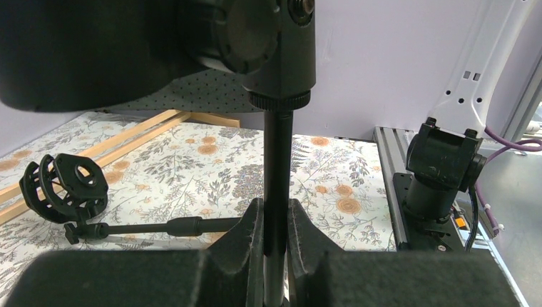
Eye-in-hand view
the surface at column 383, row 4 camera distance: 62 cm
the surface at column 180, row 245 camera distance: 41 cm
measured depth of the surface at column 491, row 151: 64 cm
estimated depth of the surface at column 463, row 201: 49 cm
